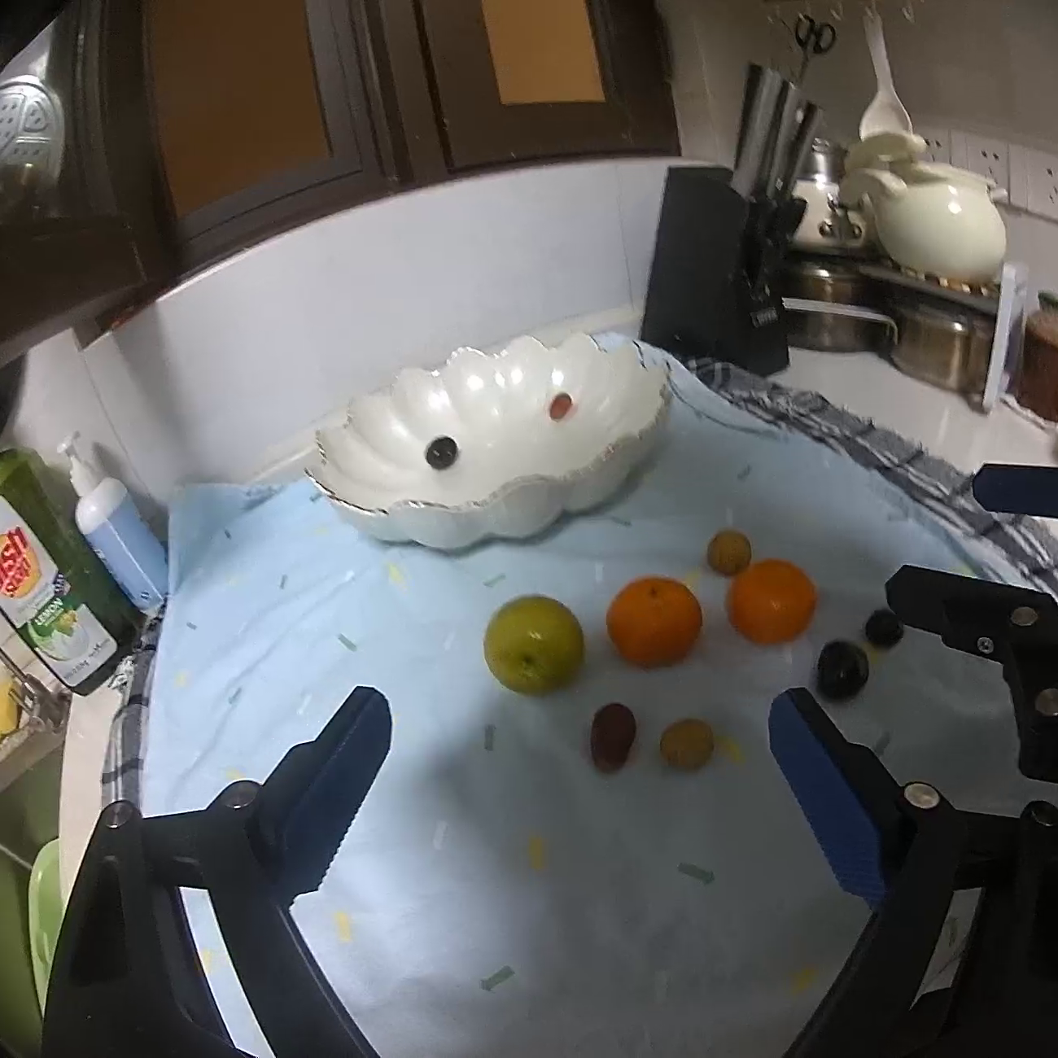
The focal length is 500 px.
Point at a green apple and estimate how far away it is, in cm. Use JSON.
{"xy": [532, 637], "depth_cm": 22.1}
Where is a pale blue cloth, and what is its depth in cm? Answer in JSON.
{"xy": [487, 854], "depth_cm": 17.9}
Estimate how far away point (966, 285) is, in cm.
33.9
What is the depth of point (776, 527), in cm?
29.7
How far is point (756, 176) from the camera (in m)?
0.323
